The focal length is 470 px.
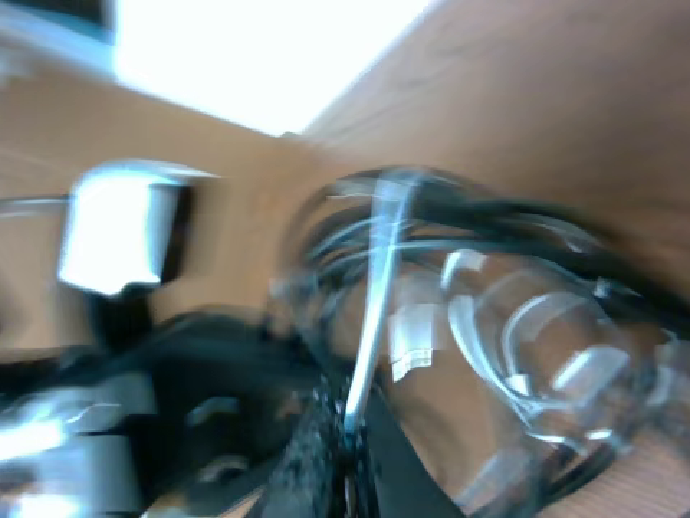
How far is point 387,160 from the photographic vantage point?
0.523 metres

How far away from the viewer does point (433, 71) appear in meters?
0.477

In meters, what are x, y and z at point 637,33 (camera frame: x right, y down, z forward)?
(0.169, -0.130, 0.270)

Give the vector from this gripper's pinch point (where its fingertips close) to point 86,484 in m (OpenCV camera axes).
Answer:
(-0.077, 0.035, 0.045)

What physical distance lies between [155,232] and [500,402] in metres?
0.234

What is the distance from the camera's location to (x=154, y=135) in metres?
0.933

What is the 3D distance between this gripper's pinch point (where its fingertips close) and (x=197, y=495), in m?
0.090

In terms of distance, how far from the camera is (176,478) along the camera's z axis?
15.5cm

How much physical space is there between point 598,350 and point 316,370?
0.535ft

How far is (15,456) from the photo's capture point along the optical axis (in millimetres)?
163

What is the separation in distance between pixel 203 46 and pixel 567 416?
755 millimetres

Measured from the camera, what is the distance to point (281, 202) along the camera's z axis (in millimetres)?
894

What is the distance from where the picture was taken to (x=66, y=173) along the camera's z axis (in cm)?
86.4

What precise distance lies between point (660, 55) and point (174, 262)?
0.893 ft

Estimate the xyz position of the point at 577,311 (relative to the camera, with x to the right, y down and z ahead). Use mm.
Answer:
(129, 29, 263)

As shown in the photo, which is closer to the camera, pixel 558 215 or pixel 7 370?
pixel 7 370

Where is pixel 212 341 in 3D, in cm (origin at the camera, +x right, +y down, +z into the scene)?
(-4.8, 3.0, 16.9)

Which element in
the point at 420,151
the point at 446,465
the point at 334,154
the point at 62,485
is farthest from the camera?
the point at 334,154

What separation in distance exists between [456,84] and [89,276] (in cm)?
37.4

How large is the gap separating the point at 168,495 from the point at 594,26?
0.348 metres

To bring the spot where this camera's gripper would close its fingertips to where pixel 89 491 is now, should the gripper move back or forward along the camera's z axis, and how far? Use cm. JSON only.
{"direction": "forward", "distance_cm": 4.5}

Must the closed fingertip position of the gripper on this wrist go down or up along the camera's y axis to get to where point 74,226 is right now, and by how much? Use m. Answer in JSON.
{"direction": "up", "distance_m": 0.045}

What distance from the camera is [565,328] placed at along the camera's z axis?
0.876ft

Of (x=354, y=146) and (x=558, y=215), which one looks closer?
(x=558, y=215)

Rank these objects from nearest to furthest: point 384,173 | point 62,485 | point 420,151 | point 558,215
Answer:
point 62,485, point 558,215, point 420,151, point 384,173

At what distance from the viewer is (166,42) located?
767mm

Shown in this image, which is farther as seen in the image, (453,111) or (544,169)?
(453,111)
